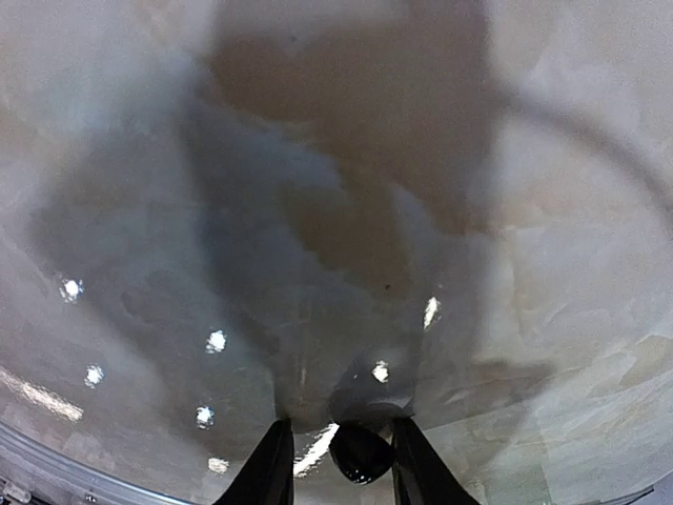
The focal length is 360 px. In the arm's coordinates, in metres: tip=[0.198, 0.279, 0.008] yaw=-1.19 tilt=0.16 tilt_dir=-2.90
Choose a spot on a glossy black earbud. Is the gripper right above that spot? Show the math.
Glossy black earbud: at (360, 453)
Spot straight below the gripper: (342, 436)
Offset right in the picture ≈ 0.005 m
Offset up in the picture ≈ 0.002 m
Picture right, in the arm's axes = (cos(yaw), sin(yaw)) = (cos(-1.19), sin(-1.19)) = (0.372, -0.928)
Picture up, in the arm's axes = (-sin(yaw), cos(yaw)) = (0.928, 0.372)
Move = offset right × picture right + offset up × picture up = 0.005 × (0.372, -0.928) + 0.002 × (0.928, 0.372) = (0.004, -0.004) m
New position = tip + move = (0.198, 0.279) + (0.004, -0.004) = (0.202, 0.275) m
Length of the move = √(0.004² + (-0.004)²) = 0.006 m
Lined up (within 0.02 m)? 0.006 < 0.02, so yes
